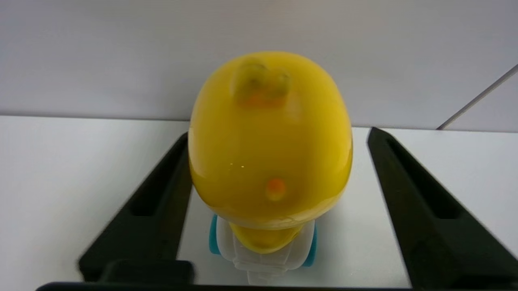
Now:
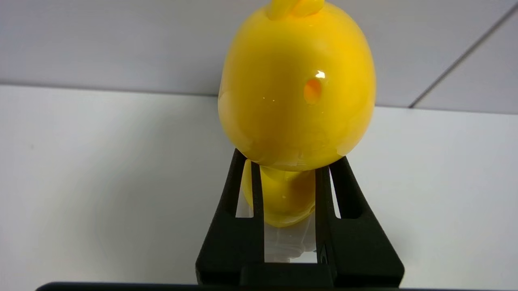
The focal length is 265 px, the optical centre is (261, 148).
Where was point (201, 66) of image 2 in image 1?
[194, 86]
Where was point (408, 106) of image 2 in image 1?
[436, 128]
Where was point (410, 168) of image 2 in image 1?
hidden
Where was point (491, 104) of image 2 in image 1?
out of view
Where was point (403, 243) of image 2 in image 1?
out of view
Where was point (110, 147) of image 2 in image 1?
[88, 184]
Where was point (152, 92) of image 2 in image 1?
[139, 117]
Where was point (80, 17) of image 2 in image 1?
[43, 33]
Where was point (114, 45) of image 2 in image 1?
[89, 65]
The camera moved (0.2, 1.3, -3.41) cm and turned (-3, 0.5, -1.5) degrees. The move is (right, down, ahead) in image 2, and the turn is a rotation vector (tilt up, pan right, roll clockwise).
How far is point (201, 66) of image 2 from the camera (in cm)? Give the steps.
In image 1: (194, 86)
Lens distortion: small
With the camera's turn undone = (194, 86) rotated by (3, -0.5, 1.5) degrees = (192, 69)
Disparity in x = 192 - 201 = -9 px, too small to triangulate
Estimated depth ≈ 20.2 cm
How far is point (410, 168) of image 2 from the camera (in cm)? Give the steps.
In image 1: hidden, so can't triangulate
Estimated depth ≈ 21.6 cm
